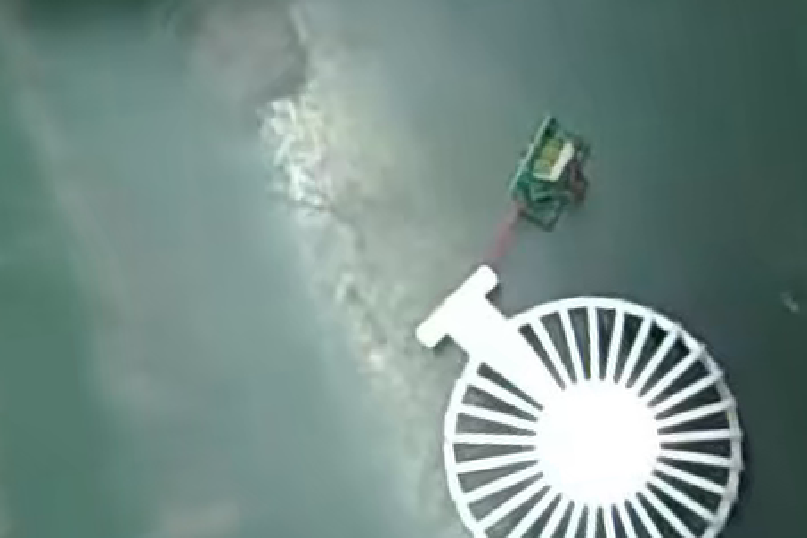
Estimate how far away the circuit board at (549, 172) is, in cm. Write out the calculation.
Opposite edges: (549, 118), (549, 226)
Actual span ≈ 3.4 cm
Span in pixels = 226 - 118 = 108 px
Focal length ≈ 1280 px
Distance from the camera = focal length * actual span / span in pixels = 1280 * 3.4 / 108 = 40.3 cm
